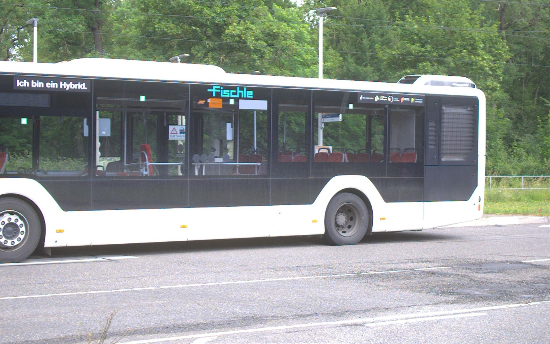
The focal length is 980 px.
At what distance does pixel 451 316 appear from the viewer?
9.62 m

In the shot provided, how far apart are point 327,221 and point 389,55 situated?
132 ft

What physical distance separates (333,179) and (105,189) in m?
4.16

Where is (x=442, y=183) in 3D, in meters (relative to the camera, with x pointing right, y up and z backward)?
(3.12, -0.28, -18.09)

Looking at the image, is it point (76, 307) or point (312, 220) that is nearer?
point (76, 307)

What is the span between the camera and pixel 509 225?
22.6 m

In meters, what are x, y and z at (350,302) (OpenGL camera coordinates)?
(0.83, -1.42, -10.51)

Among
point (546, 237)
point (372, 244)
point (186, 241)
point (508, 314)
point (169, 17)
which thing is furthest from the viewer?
point (169, 17)

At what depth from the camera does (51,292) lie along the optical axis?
11079 millimetres

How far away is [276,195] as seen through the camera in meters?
16.2

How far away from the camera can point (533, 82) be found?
245 feet

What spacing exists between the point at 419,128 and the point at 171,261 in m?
6.03

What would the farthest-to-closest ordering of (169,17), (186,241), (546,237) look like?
(169,17), (546,237), (186,241)

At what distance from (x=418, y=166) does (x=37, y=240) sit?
714cm

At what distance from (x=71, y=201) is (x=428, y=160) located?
690 cm

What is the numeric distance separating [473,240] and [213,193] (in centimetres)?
603

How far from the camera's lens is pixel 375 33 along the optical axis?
67.3 m

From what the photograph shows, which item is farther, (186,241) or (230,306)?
(186,241)

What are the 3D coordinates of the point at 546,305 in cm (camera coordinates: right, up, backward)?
(292, -146, -1049)

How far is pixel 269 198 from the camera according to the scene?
16080 millimetres

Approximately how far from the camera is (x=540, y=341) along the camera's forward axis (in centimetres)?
837

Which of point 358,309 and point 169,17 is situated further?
point 169,17

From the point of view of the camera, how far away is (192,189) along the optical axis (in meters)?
15.4
